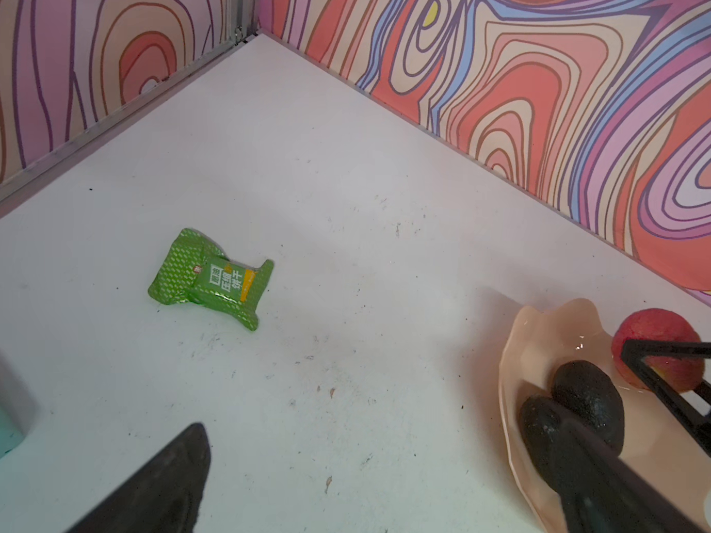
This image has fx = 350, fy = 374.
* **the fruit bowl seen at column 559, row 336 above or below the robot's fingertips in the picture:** above
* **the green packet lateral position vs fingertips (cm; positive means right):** -15.2
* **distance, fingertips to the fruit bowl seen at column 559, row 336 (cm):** 36.0
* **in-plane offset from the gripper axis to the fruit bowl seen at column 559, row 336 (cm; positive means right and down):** 20.7, 16.8
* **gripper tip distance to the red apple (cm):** 28.9
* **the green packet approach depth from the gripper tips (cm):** 19.9
